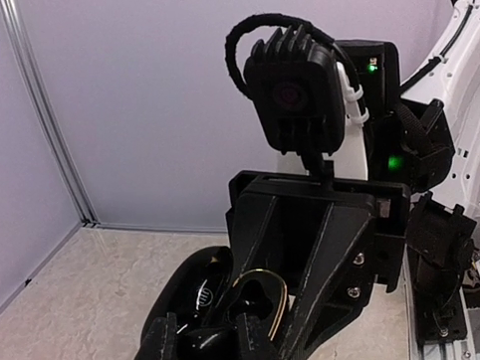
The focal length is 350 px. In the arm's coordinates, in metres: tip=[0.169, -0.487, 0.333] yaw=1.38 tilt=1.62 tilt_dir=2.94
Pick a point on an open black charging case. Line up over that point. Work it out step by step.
Open black charging case: at (275, 301)
Spot straight below the gripper: (205, 331)
Error right in the picture: about 0.023 m
Error up in the picture: about 0.020 m
Picture right, in the arm's axes = (cos(yaw), sin(yaw)) = (cos(1.38), sin(1.38)) = (0.190, 0.982)
Picture up, in the arm's axes = (-sin(yaw), cos(yaw)) = (-0.982, 0.190)
Move = error right * picture right + error up * picture up = 0.023 * (0.190, 0.982) + 0.020 * (-0.982, 0.190) = (-0.015, 0.026) m
Target = tip + move = (0.169, -0.487) + (-0.015, 0.026) = (0.154, -0.461) m
Distance to move = sqrt((-0.015)^2 + 0.026^2) = 0.030 m
Lined up before the move (within 0.02 m)? 0.030 >= 0.02, so no
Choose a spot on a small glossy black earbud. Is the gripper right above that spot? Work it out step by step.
Small glossy black earbud: at (212, 352)
Spot straight below the gripper: (205, 331)
Error right in the picture: about 0.002 m
Error up in the picture: about -0.009 m
Picture right, in the arm's axes = (cos(yaw), sin(yaw)) = (cos(1.38), sin(1.38)) = (0.190, 0.982)
Picture up, in the arm's axes = (-sin(yaw), cos(yaw)) = (-0.982, 0.190)
Move = error right * picture right + error up * picture up = 0.002 * (0.190, 0.982) + (-0.009) * (-0.982, 0.190) = (0.009, 0.000) m
Target = tip + move = (0.169, -0.487) + (0.009, 0.000) = (0.178, -0.487) m
Distance to move = sqrt(0.009^2 + 0.000^2) = 0.009 m
Lined up (within 0.02 m)? 0.009 < 0.02, so yes
